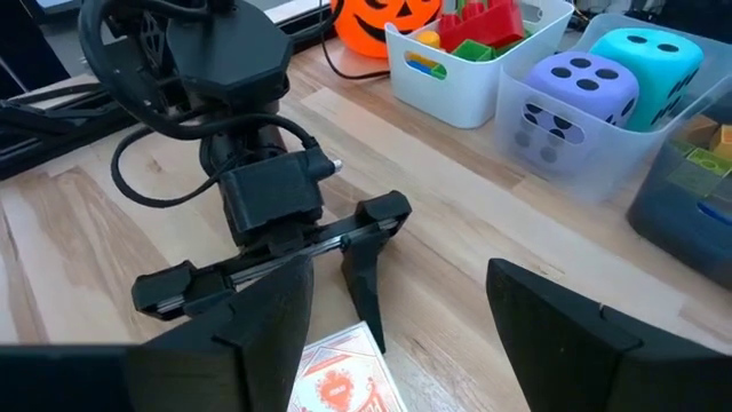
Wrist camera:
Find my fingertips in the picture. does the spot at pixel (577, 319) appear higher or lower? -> lower
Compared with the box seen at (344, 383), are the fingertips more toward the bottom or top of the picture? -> top
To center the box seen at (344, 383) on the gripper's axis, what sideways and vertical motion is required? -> left 2.5 cm, down 13.1 cm
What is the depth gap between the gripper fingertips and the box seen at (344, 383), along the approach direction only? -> 8.4 cm
